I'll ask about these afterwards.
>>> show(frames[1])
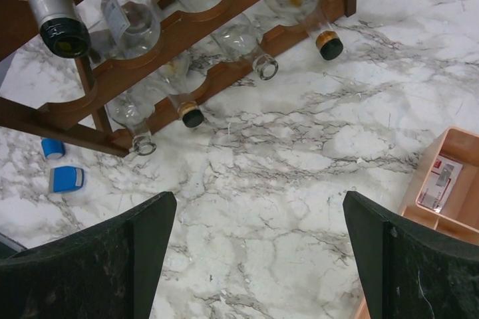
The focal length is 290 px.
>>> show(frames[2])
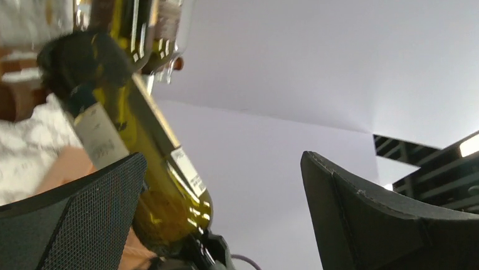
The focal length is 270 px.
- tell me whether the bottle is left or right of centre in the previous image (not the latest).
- left
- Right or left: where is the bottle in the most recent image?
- left
